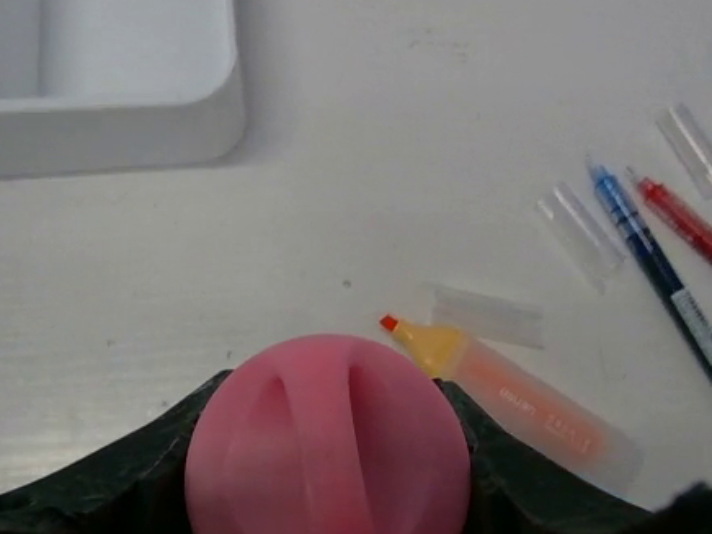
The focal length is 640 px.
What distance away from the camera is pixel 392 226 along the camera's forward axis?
0.819 feet

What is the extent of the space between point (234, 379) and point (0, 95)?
0.173 m

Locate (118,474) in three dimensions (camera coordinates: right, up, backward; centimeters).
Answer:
(-3.3, -2.8, -8.6)

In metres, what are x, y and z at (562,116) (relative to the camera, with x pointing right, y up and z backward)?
(0.086, 0.062, -0.271)

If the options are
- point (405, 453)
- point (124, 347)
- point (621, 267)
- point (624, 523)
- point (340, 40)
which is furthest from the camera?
point (340, 40)

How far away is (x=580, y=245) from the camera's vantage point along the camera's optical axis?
252mm

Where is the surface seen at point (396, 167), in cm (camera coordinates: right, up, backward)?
(1.6, 3.9, -25.8)

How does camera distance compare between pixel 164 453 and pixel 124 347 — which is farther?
pixel 124 347

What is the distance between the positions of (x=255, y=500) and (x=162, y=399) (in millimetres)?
147

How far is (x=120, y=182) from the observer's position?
248 mm

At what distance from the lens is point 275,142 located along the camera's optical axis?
25.8 centimetres

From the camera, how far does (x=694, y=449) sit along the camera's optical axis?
9.00 inches

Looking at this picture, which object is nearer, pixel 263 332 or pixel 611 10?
pixel 263 332

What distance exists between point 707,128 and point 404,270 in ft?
0.485

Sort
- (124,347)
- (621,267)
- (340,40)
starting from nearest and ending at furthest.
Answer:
(124,347)
(621,267)
(340,40)

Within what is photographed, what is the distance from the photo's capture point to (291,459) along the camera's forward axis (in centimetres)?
8.8

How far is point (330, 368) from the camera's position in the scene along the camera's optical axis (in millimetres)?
97

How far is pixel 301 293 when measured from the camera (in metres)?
0.238

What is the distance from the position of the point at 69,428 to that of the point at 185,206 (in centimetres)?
9.0

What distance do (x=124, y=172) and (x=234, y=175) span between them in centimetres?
4.1

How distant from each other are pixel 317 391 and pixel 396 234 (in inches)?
6.29

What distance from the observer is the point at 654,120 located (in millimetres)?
274

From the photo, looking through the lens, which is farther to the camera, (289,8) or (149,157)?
(289,8)
